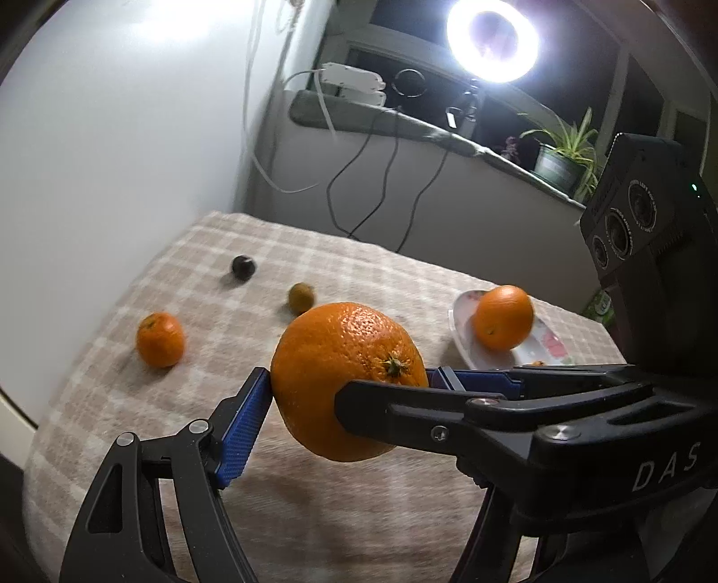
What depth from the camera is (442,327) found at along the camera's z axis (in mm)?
279

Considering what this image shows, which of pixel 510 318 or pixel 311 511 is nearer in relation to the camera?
pixel 311 511

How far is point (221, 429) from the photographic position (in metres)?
0.071

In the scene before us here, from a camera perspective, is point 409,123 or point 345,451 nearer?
point 345,451

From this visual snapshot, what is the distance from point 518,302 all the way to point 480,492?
174 mm

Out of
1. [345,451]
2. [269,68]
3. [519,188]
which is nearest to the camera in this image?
[345,451]

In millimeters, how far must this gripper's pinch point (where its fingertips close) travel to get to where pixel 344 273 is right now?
186

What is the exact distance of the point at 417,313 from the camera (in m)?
0.286

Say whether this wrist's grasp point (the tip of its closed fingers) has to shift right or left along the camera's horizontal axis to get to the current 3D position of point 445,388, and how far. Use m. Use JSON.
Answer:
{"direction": "right", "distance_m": 0.036}

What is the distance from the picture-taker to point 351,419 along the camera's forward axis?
3.28 inches

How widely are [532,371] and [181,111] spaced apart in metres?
0.380

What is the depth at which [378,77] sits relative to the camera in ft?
1.448

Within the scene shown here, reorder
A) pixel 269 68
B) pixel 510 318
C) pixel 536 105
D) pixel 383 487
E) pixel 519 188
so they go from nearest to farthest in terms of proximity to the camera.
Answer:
pixel 383 487, pixel 510 318, pixel 269 68, pixel 519 188, pixel 536 105

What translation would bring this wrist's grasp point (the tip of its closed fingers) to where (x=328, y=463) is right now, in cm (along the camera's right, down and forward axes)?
(-1.5, 6.4, 1.3)

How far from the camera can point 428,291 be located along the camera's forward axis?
0.327m

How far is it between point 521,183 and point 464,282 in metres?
0.398

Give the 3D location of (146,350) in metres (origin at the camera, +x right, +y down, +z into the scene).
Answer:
(-0.137, 0.034, 0.143)

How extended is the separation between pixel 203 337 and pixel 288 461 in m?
0.113

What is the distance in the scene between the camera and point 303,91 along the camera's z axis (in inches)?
17.58

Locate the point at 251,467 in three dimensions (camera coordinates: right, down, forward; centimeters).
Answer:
(-5.8, 9.5, 12.7)

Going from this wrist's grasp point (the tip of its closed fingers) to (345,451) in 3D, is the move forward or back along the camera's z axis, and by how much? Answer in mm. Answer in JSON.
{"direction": "back", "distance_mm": 37}

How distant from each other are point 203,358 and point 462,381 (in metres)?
0.171

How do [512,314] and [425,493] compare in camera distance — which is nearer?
[425,493]

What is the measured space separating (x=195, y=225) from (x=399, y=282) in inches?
10.56

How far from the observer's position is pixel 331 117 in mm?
476

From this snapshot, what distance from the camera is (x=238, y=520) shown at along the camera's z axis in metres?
0.099

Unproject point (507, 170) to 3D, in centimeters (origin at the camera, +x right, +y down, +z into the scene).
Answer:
(36.5, -30.4, 52.5)
